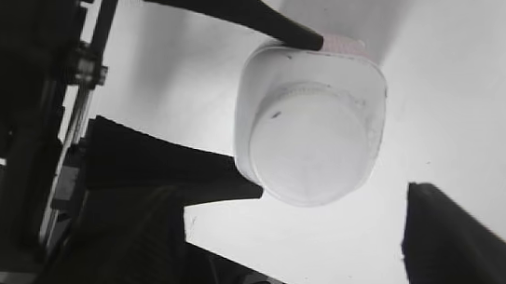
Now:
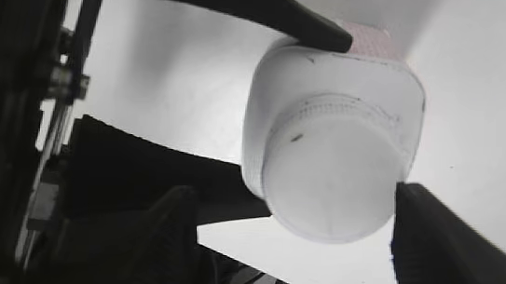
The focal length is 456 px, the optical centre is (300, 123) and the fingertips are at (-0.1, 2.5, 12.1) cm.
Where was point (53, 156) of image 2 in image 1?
[73, 145]
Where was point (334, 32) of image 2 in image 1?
[307, 33]
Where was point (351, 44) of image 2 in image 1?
[323, 43]
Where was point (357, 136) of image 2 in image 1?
[327, 112]
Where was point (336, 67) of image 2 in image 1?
[310, 61]
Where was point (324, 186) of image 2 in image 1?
[302, 156]
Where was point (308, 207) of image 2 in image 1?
[290, 173]
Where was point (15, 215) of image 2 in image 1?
[41, 193]
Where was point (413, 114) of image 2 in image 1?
[377, 100]
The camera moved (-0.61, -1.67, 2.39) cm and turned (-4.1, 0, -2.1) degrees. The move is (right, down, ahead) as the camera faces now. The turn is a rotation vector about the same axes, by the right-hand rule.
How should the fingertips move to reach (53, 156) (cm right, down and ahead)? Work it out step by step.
Same point in image 1: (73, 145)
Lens distortion: small
Corrected for the turn = (73, 145) rotated by (4.1, 0, 2.1) degrees = (73, 104)
Disparity in y = 104 - 156 = -52 px
Pixels from centre = 104 - 123 = -19 px
Depth = (focal length * move down - pixels from centre * move ahead) / disparity = (456 * (-1.67) - (-19) * 2.39) / (-52) = (-761.52 - (-45.41)) / (-52) = -716.11 / (-52) = 13.8 cm
Right of the camera = (x - centre x) * depth / focal length = (53 - 300) * 13.8 / 456 = -7.5 cm
Down from the camera = (y - centre y) * depth / focal length = (156 - 123) * 13.8 / 456 = 1.0 cm
From the fingertips = (right, down, depth) - fingertips = (-7.5, 1.0, 13.8) - (-0.1, 2.5, 12.1) = (-7.4, -1.5, 1.7) cm
Between the fingers? no
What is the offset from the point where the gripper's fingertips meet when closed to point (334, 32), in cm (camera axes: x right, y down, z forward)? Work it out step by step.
Same point in image 1: (307, 33)
Lens distortion: small
Corrected for the turn = (307, 33) rotated by (4.1, 0, 2.1) degrees = (311, -1)
Disparity in y = -1 - 32 = -33 px
Pixels from centre = -1 - 123 = -124 px
Depth = (focal length * move down - pixels from centre * move ahead) / disparity = (456 * (-1.67) - (-124) * 2.39) / (-33) = (-761.52 - (-296.36)) / (-33) = -465.16 / (-33) = 14.1 cm
Right of the camera = (x - centre x) * depth / focal length = (334 - 300) * 14.1 / 456 = 1.1 cm
Down from the camera = (y - centre y) * depth / focal length = (32 - 123) * 14.1 / 456 = -2.8 cm
From the fingertips = (right, down, depth) - fingertips = (1.1, -2.8, 14.1) - (-0.1, 2.5, 12.1) = (1.2, -5.3, 2.0) cm
Between the fingers? no
